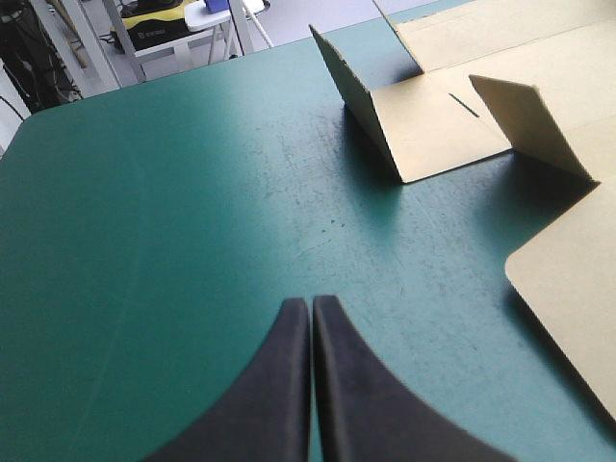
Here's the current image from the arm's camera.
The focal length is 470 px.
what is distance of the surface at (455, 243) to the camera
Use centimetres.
~36.1 centimetres
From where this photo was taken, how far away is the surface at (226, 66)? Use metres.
~0.716 metres
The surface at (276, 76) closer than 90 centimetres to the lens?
yes
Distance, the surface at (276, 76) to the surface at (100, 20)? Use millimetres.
~2895 millimetres
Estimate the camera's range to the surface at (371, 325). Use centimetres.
~32.0 centimetres
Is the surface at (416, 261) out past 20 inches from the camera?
no
